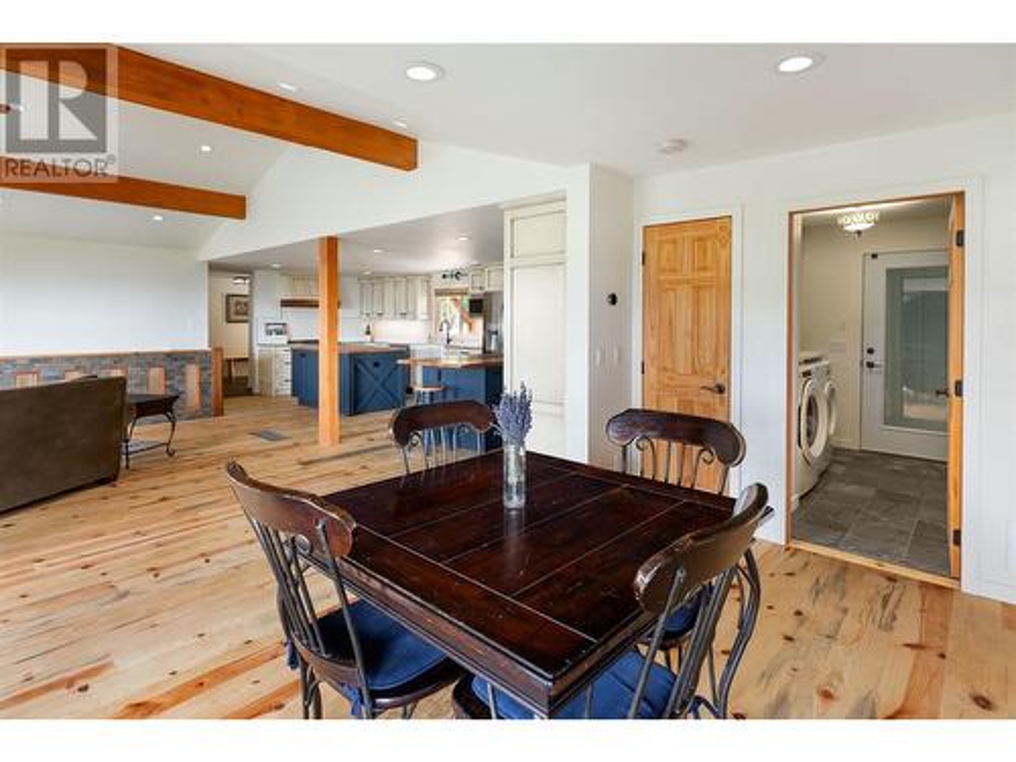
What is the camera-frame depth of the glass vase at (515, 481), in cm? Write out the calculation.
Edges: (514, 443), (514, 510)
Physical size parallel to the image plane ≈ 21.2 cm
Size in pixels = 510 − 443 = 67 px
Focal length ≈ 550 px
Depth = focal length × physical size ÷ size in pixels = 550 × 21.2 ÷ 67 = 174.0 cm
